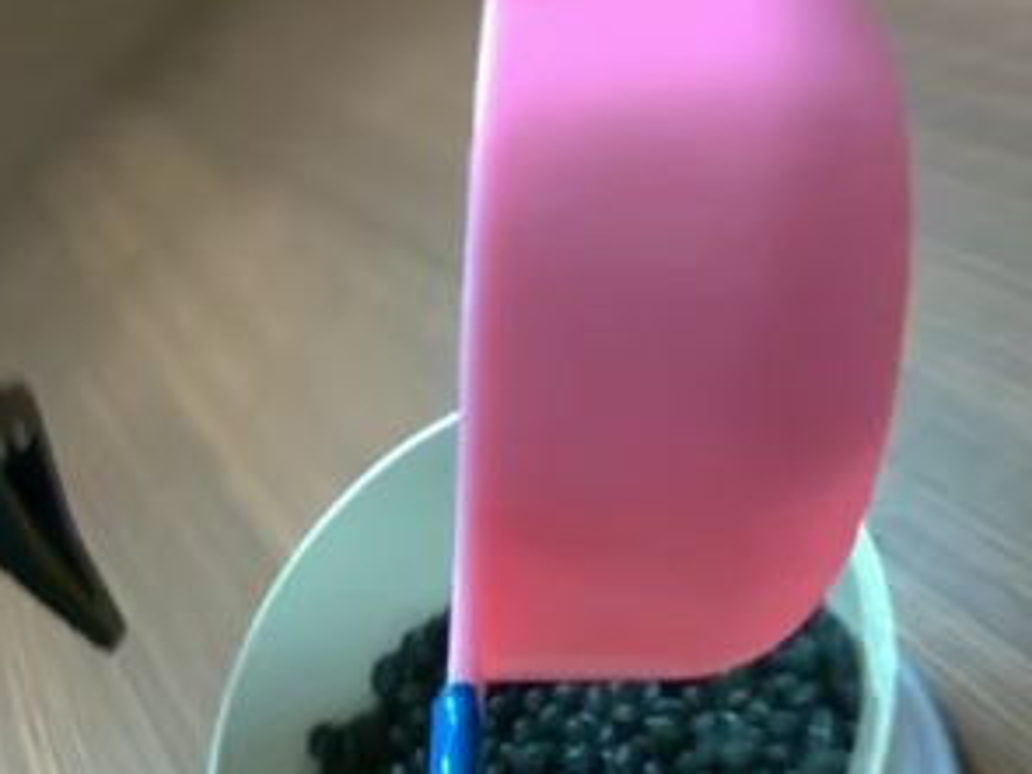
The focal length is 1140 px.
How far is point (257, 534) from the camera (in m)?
0.494
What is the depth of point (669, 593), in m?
0.101
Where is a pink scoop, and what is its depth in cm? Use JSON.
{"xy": [687, 243], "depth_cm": 9.0}
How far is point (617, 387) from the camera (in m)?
0.093
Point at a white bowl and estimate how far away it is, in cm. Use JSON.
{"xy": [358, 590], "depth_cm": 31.6}
